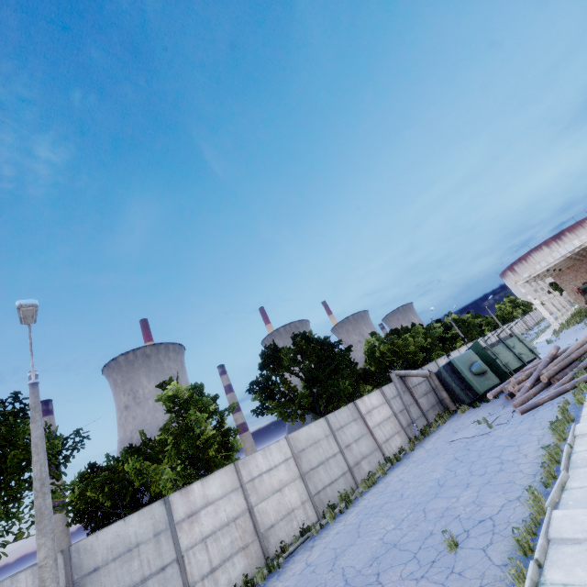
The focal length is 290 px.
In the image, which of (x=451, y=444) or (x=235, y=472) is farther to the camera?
(x=451, y=444)

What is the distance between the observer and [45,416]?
7538 cm

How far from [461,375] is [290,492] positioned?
15.7 metres

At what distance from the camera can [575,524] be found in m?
5.51

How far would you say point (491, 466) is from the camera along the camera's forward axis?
9852 millimetres

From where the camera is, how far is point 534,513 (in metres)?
6.29

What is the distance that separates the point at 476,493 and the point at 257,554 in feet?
27.2

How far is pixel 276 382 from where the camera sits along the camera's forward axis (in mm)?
19406

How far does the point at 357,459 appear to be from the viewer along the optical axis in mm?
16109

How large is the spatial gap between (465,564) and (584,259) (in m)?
67.3

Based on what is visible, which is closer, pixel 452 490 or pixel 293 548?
pixel 452 490

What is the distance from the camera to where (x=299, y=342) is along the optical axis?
834 inches

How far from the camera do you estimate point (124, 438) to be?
257ft

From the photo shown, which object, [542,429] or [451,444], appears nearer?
[542,429]

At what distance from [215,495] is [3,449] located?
29.7ft

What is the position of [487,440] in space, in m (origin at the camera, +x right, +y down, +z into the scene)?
(8.20, 6.23, 12.41)

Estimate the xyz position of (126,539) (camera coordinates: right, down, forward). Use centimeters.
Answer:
(-544, 801, 955)

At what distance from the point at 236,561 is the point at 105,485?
746 cm

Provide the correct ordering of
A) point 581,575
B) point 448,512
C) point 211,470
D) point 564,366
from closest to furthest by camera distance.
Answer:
1. point 581,575
2. point 448,512
3. point 211,470
4. point 564,366

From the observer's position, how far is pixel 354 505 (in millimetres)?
12789

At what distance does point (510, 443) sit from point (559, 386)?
566 cm

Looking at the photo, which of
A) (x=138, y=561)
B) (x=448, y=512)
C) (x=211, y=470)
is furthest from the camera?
(x=211, y=470)

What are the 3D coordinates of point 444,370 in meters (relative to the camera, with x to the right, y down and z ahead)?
(11.09, 5.63, 21.58)
